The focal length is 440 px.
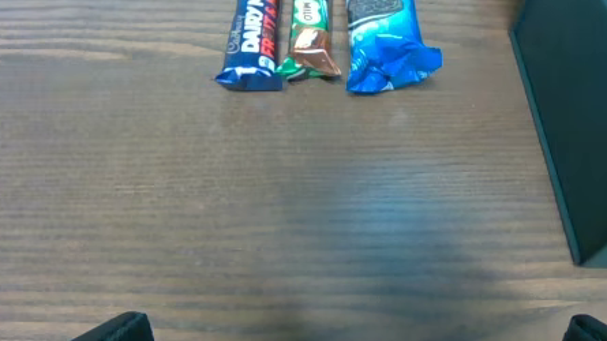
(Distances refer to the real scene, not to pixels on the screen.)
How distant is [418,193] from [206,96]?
0.460 ft

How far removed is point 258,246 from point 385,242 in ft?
0.204

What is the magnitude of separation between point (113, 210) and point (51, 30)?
0.524 ft

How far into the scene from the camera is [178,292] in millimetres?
209

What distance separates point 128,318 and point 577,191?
0.207 metres

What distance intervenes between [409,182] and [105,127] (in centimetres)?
17.6

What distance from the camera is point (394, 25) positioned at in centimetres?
24.7

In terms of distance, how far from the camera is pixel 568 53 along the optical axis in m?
0.220

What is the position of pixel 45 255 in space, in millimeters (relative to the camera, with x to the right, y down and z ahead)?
(-122, 41, 224)

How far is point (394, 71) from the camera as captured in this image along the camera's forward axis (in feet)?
0.848

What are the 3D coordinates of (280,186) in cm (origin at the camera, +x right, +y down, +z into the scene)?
(-1.1, 0.8, 23.9)

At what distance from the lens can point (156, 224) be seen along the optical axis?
230mm

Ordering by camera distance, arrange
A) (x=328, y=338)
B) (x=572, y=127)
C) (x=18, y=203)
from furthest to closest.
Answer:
(x=18, y=203) → (x=572, y=127) → (x=328, y=338)

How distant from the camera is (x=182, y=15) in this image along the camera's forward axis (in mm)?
323

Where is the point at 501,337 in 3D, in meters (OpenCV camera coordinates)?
(0.088, 0.074, 0.186)

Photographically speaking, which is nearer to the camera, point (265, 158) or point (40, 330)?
point (40, 330)

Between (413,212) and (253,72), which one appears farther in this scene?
(253,72)

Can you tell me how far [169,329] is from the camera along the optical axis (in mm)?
200

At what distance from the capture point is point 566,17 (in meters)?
0.221

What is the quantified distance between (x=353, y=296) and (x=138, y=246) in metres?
0.107

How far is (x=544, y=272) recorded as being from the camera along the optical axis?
0.201 metres

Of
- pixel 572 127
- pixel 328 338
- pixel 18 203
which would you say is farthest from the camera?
pixel 18 203

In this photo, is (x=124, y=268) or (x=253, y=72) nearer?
(x=124, y=268)
